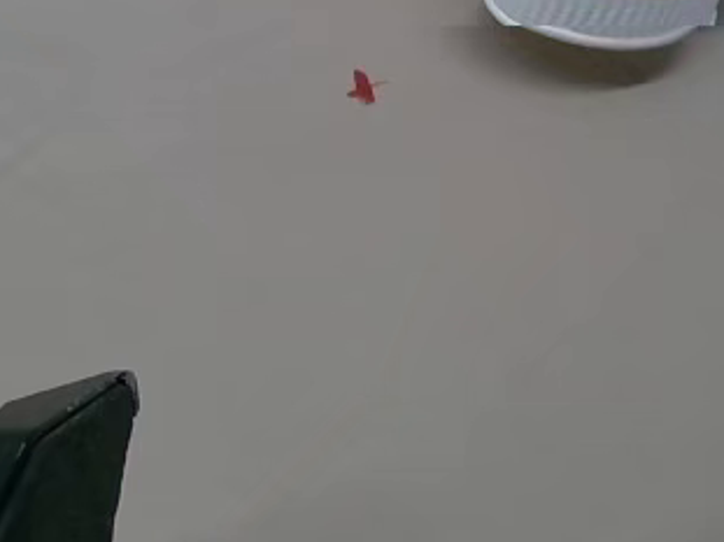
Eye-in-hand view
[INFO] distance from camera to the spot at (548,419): 17.3 centimeters
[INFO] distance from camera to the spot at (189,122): 23.5 centimeters
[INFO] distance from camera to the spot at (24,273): 19.4 centimeters
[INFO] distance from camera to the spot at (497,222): 21.7 centimeters
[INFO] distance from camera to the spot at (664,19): 25.5 centimeters
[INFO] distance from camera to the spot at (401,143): 23.6 centimeters
